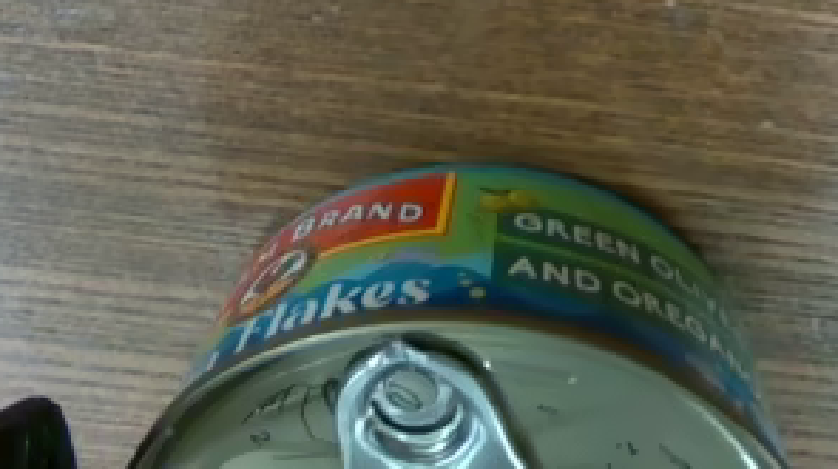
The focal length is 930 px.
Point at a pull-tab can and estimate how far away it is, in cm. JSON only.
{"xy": [458, 441], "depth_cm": 9.0}
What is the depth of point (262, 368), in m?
0.088
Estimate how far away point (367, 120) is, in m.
0.112
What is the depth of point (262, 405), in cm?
9.0
